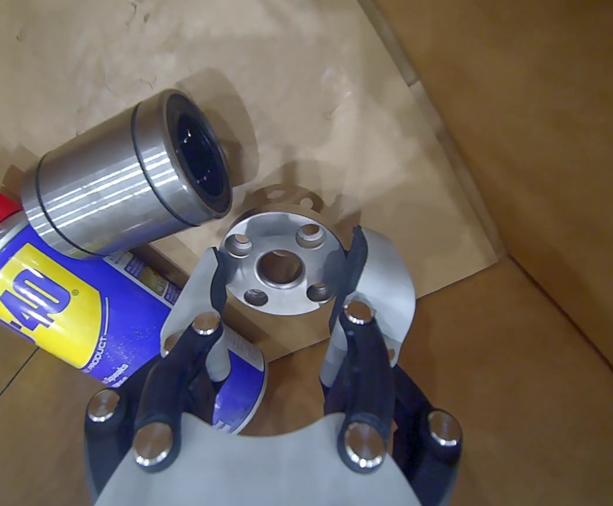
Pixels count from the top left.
How far does the spot at pixel column 16, row 31 sit from the spot at pixel column 13, row 243, in cm? No need to be exact. Answer in a sentence.
Answer:
A string stretched from the spot at pixel column 13, row 243 to the spot at pixel column 16, row 31 would measure 9 cm.
Would you say the spot at pixel column 93, row 14 sits under 4.8 cm away from the camera? Write 1 for yes and 0 for no.
Answer:
0
what depth is the spot at pixel column 13, row 243 at
Report lengths in cm. No need to be exact. Answer in a sentence.
Answer:
Measured from the camera, the spot at pixel column 13, row 243 is 10 cm away.
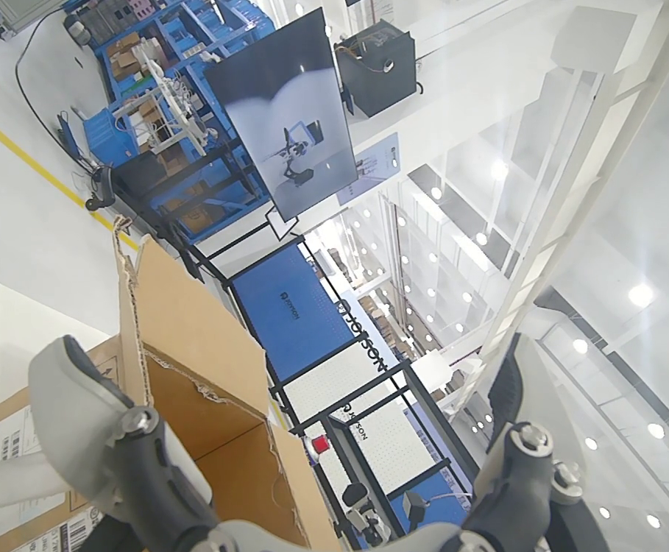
How far does the spot at pixel column 53, row 184 sit from the spot at pixel column 405, row 344, in cm? No need to be exact. Answer in a sentence.
Answer:
A string stretched from the spot at pixel column 405, row 344 to the spot at pixel column 53, row 184 would measure 597 cm.
Would you say the spot at pixel column 29, row 62 sits under 200 cm away from the camera? Write 1 for yes and 0 for no.
Answer:
0
what depth is the spot at pixel column 53, row 184 at
Report lengths in cm. No need to be exact. Answer in a sentence.
Answer:
Measured from the camera, the spot at pixel column 53, row 184 is 195 cm away.
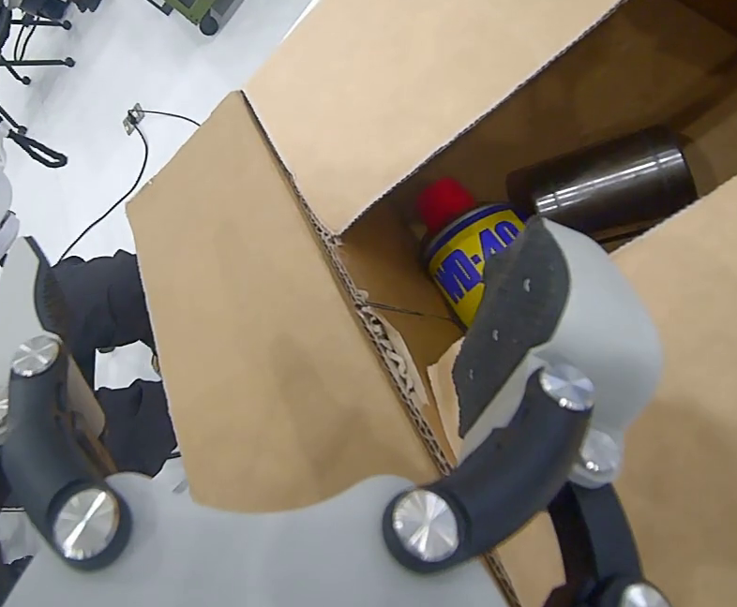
How far does the spot at pixel column 216, row 80 sit from the spot at pixel column 128, row 143, in cm? No need to be exact. Answer in a sentence.
Answer:
A string stretched from the spot at pixel column 128, row 143 to the spot at pixel column 216, row 80 would measure 52 cm.
Would you say the spot at pixel column 594, row 364 sits under 20 cm away from the camera? Write 1 for yes and 0 for no.
Answer:
1
what depth is the spot at pixel column 185, row 32 at
Report lengths in cm. No need to be exact. Answer in a sentence.
Answer:
Measured from the camera, the spot at pixel column 185, row 32 is 153 cm away.
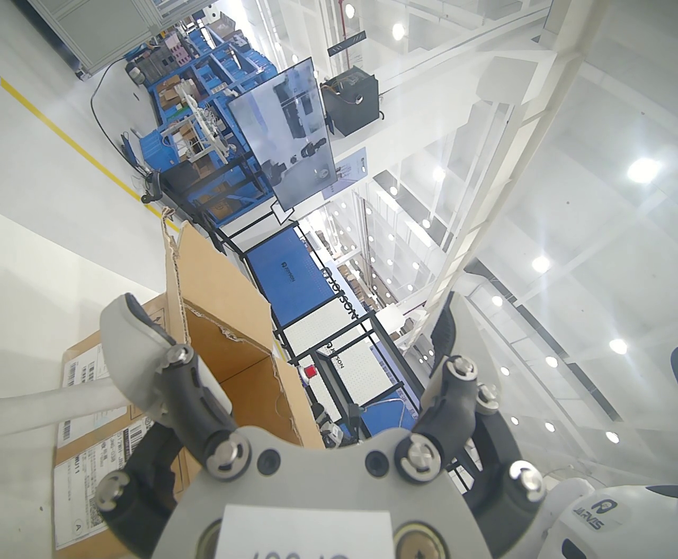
How far does the spot at pixel column 574, row 33 sit from the spot at pixel column 104, row 160, in cm? No need to be exact. Answer in a sentence.
Answer:
A string stretched from the spot at pixel column 104, row 160 to the spot at pixel column 574, row 33 would measure 352 cm.
Would you say the spot at pixel column 117, row 157 sits under 310 cm away from the camera? Write 1 for yes and 0 for no.
Answer:
1
what depth is the spot at pixel column 261, row 134 at
Report lengths in cm. No need to be exact. Answer in a sentence.
Answer:
Measured from the camera, the spot at pixel column 261, row 134 is 224 cm away.
